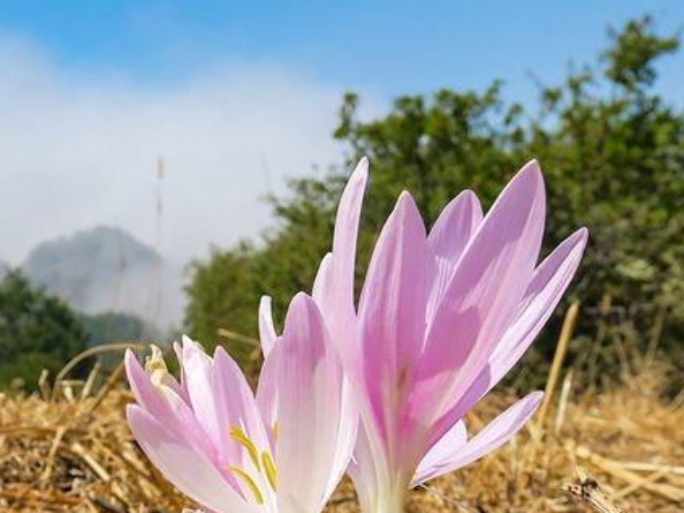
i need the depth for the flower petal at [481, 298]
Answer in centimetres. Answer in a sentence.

The distance between the lens and the flower petal at [481, 298] is 26.6 centimetres.

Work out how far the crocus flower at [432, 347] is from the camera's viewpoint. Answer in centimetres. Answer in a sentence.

Along the camera's viewing axis, the crocus flower at [432, 347] is 26.7 centimetres out.

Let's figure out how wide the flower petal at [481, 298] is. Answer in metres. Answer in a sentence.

The width of the flower petal at [481, 298] is 0.014 metres.

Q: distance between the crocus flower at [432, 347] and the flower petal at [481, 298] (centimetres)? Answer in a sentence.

Measured point to point, the crocus flower at [432, 347] and the flower petal at [481, 298] are 1.4 centimetres apart.

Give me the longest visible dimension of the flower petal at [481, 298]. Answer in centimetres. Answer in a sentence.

The longest measurement of the flower petal at [481, 298] is around 5.5 centimetres.

